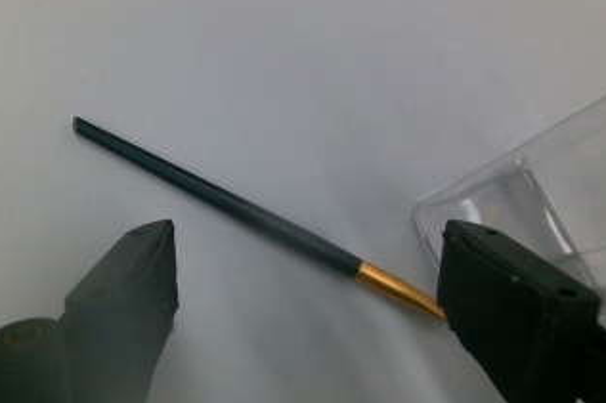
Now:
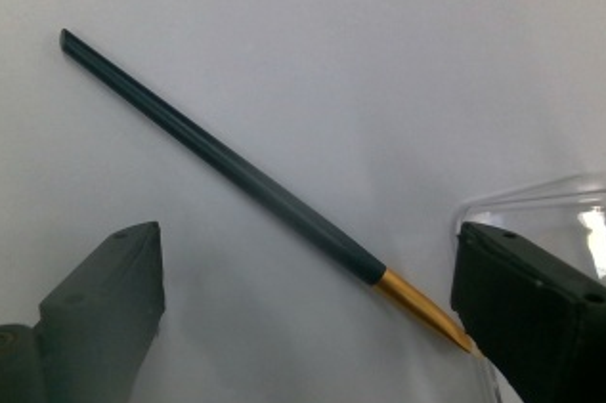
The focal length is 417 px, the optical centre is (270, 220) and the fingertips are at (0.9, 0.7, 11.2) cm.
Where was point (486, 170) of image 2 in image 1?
[429, 170]
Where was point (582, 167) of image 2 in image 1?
[503, 151]
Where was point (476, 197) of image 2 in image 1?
[428, 194]
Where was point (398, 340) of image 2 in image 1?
[382, 321]
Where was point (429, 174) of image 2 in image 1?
[383, 181]
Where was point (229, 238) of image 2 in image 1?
[227, 258]
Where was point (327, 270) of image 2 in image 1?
[313, 271]
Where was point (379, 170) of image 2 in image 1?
[341, 184]
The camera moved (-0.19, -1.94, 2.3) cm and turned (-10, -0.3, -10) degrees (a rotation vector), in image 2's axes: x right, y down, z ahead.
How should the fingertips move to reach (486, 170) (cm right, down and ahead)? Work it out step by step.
In image 1: (429, 170)
Lens distortion: small
Without the rotation = (429, 170) rotated by (10, 0.3, 10) degrees = (449, 124)
Shift in y = 124 − 170 = -46 px
Pixels from centre = 124 − 220 = -96 px
Depth = (focal length × move down − pixels from centre × move ahead) ÷ shift = (417 × (-1.94) − (-96) × 2.3) ÷ (-46) = (-808.98 − (-220.8)) ÷ (-46) = -588.18 ÷ (-46) = 12.8 cm
Right of the camera = (x − centre x) × depth ÷ focal length = (486 − 270) × 12.8 ÷ 417 = 6.6 cm
Down from the camera = (y − centre y) × depth ÷ focal length = (170 − 220) × 12.8 ÷ 417 = -1.5 cm
From the fingertips = (right, down, depth) − fingertips = (6.6, -1.5, 12.8) − (0.9, 0.7, 11.2) = (5.7, -2.2, 1.6) cm
Between the fingers? no
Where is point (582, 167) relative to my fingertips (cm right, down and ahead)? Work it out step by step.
In image 1: (503, 151)
Lens distortion: small
Without the rotation = (503, 151) rotated by (10, 0.3, 10) degrees = (530, 118)
Shift in x = 530 − 582 = -52 px
Pixels from centre = 530 − 270 = 260 px
Depth = (focal length × move right − pixels from centre × move ahead) ÷ shift = (417 × (-0.19) − 260 × 2.3) ÷ (-52) = (-79.23 − 598) ÷ (-52) = -677.23 ÷ (-52) = 13.0 cm
Right of the camera = (x − centre x) × depth ÷ focal length = (582 − 270) × 13.0 ÷ 417 = 9.7 cm
Down from the camera = (y − centre y) × depth ÷ focal length = (167 − 220) × 13.0 ÷ 417 = -1.7 cm
From the fingertips = (right, down, depth) − fingertips = (9.7, -1.7, 13.0) − (0.9, 0.7, 11.2) = (8.8, -2.4, 1.8) cm
Between the fingers? no
